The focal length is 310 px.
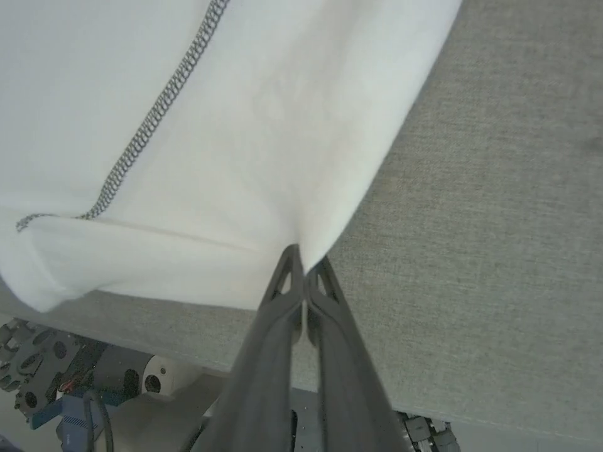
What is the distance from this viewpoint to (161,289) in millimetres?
145

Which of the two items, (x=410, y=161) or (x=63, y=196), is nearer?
(x=410, y=161)

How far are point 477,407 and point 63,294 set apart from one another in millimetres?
200

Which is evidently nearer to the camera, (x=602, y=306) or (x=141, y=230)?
(x=602, y=306)

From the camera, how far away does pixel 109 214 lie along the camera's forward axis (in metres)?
0.144

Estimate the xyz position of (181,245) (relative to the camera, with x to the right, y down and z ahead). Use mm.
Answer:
(-53, 9, 135)

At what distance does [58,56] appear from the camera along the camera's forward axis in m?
0.140

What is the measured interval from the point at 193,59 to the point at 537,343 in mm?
174

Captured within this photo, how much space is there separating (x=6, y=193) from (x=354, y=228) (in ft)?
0.600

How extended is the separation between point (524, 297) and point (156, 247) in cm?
14.9

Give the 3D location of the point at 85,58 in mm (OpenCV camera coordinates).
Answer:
(-101, -79, 137)

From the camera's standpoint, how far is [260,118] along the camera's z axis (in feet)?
0.409

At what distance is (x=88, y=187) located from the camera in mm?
145

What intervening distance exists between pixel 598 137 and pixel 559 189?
2.2 centimetres

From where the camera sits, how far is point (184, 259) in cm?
13.5

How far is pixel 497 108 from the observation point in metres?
0.109

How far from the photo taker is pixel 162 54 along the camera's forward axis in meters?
0.130

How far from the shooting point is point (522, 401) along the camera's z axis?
0.117m

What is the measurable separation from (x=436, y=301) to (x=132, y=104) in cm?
15.4

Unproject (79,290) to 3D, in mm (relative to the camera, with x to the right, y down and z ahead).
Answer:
(-116, 34, 155)

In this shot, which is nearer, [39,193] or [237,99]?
[237,99]
